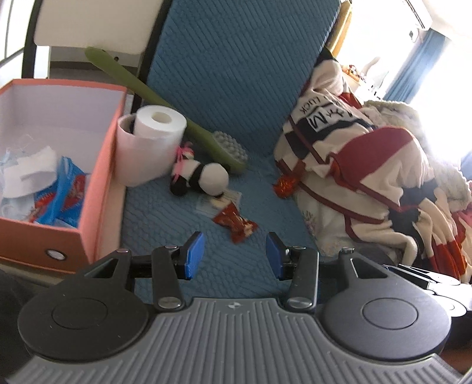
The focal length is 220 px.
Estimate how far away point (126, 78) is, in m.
0.36
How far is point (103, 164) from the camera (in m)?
0.24
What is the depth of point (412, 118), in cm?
62.5
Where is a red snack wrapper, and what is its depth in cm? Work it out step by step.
Pixel: (241, 228)
Opposite edges: (222, 209), (248, 236)
Size in the image = √((248 - 222)² + (236 - 209)²) = 37 px
True size ≈ 6.6 cm
Distance from the camera = focal length · true size / size in the image = 220 · 6.6 / 37 = 39.2 cm
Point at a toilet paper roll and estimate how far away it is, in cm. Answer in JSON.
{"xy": [141, 159], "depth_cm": 33.2}
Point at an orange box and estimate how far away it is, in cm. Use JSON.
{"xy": [71, 116], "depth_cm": 35.5}
